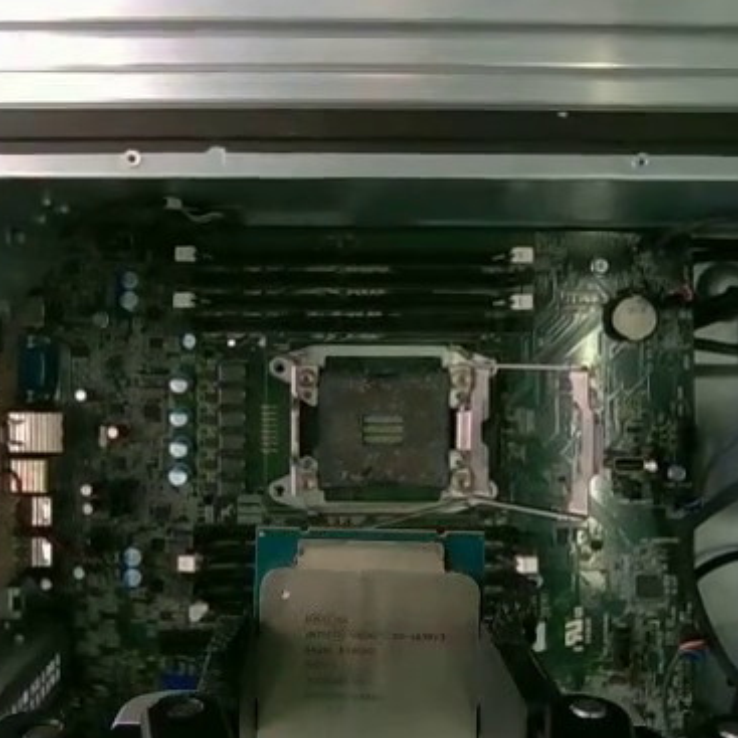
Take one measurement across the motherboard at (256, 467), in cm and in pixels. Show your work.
True span ≈ 29.9 cm
Endpoints: (16, 459), (692, 483)
Span in the image = √((692 - 16)² + (483 - 459)²) = 676 px
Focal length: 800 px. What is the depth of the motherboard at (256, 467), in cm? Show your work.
Depth = focal length × true span / span in the image = 800 × 29.9 / 676 = 35.4 cm
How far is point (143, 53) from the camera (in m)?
0.387
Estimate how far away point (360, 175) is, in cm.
21.4
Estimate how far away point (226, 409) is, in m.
0.359
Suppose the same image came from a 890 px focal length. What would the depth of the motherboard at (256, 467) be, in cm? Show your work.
Depth = focal length × true span / span in the image = 890 × 29.9 / 676 = 39.4 cm
